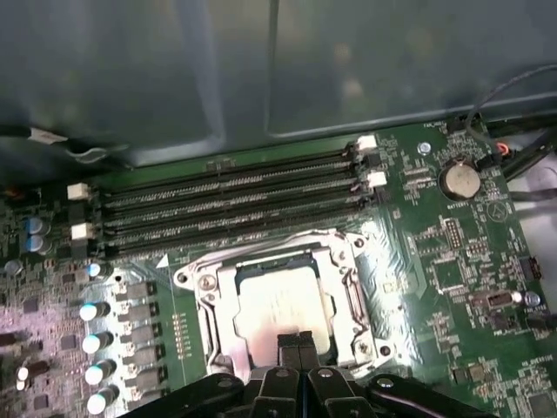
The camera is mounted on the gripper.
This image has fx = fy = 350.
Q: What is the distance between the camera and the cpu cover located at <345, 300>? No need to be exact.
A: around 17 cm
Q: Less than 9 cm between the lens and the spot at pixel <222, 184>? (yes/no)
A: no
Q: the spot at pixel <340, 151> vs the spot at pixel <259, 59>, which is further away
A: the spot at pixel <340, 151>
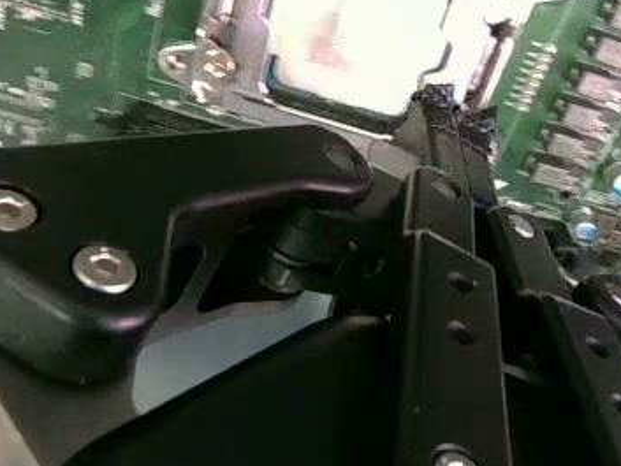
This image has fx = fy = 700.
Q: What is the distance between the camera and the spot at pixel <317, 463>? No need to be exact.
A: around 7 cm
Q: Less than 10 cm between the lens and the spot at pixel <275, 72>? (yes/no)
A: no
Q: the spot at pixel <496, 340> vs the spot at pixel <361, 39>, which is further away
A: the spot at pixel <361, 39>
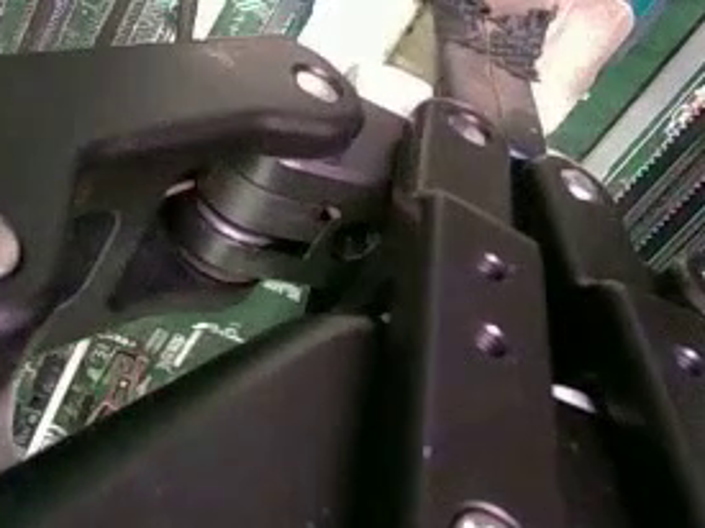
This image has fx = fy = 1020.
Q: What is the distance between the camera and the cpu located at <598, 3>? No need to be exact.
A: around 14 cm
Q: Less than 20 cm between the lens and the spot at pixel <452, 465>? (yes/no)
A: yes
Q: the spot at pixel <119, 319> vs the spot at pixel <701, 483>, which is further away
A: the spot at pixel <119, 319>
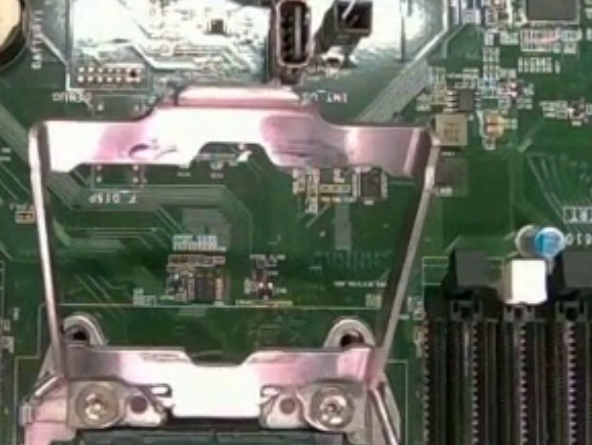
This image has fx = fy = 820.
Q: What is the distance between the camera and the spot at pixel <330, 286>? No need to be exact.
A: around 17 cm
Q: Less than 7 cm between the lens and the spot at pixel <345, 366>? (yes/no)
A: no
